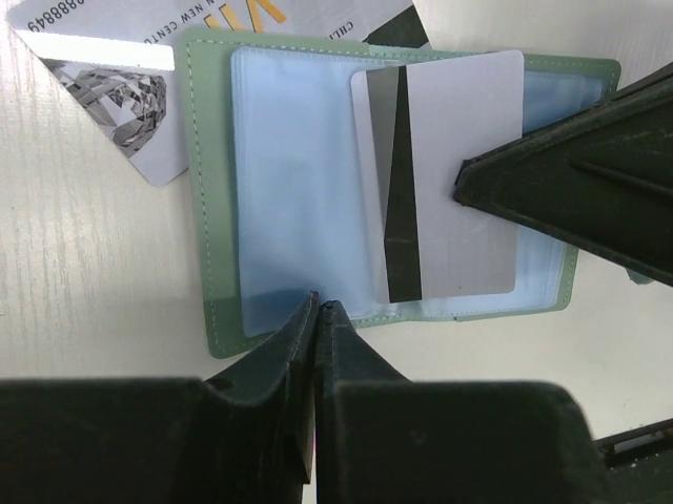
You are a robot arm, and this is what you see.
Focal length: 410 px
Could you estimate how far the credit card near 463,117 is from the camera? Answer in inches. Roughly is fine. 5 in
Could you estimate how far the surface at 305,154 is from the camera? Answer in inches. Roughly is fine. 5 in
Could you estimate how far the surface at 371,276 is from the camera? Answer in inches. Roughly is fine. 6 in
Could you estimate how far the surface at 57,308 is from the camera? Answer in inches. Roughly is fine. 5 in
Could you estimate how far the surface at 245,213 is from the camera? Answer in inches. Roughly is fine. 5 in
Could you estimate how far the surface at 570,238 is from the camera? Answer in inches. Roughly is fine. 5 in
